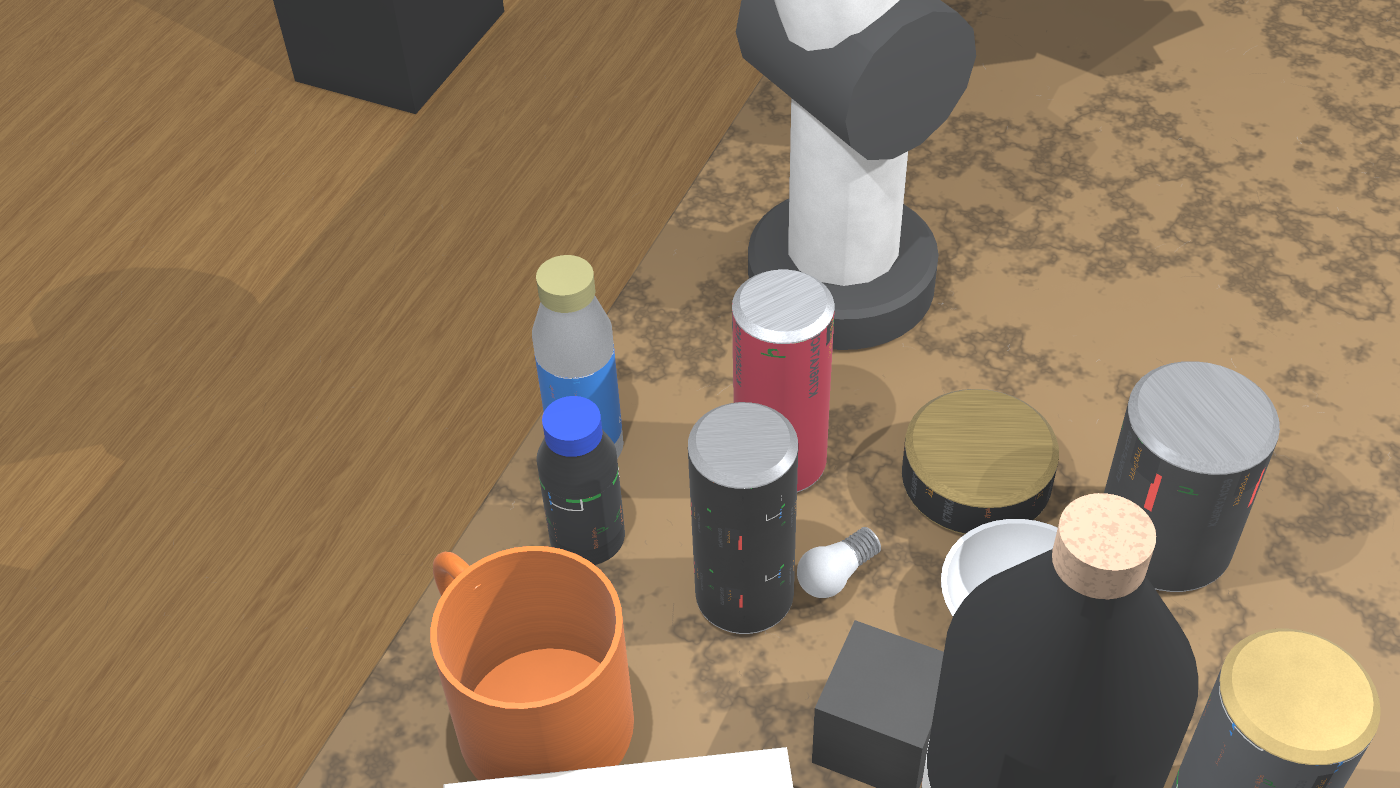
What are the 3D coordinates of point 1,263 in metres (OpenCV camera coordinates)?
(-0.861, -0.161, 1.949)

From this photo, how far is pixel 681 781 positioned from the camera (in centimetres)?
74.5

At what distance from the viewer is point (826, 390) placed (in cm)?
85.0

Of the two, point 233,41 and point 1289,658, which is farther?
point 233,41

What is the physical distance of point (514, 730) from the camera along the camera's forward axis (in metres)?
0.725

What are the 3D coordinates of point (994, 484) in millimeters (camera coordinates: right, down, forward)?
(160, 49, 858)

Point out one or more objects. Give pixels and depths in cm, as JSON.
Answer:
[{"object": "mug", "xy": [532, 654], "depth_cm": 83.1}]

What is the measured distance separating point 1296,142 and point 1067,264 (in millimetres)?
210

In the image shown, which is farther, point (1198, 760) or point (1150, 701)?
point (1198, 760)

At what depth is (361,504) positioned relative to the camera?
1.687m

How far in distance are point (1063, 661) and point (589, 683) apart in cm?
26.8

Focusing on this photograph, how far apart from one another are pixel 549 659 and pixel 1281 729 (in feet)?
1.192

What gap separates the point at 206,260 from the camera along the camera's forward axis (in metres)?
1.943

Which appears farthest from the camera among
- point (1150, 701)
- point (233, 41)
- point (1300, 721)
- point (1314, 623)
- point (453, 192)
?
point (233, 41)

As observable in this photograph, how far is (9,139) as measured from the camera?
2.108 metres

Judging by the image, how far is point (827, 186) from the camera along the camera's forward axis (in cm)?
90.6

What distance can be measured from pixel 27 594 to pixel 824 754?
113.0 centimetres

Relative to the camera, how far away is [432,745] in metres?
0.802
